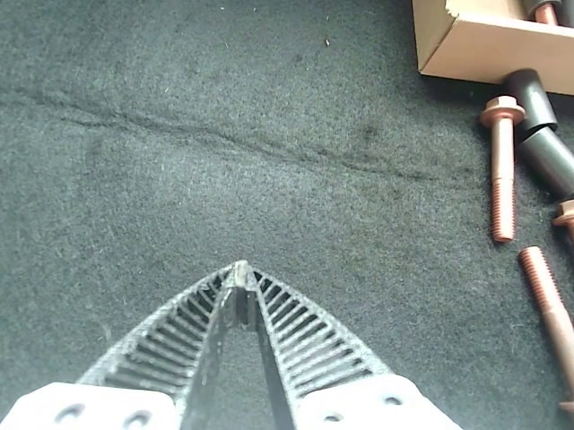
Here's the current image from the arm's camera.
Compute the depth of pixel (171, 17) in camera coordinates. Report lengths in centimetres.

20.4cm

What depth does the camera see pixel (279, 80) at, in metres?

0.202m

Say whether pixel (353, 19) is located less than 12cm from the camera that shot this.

no

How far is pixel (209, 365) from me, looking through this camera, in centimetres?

10.0cm

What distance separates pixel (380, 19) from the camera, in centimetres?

22.8cm

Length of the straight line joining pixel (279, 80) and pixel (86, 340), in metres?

0.142m

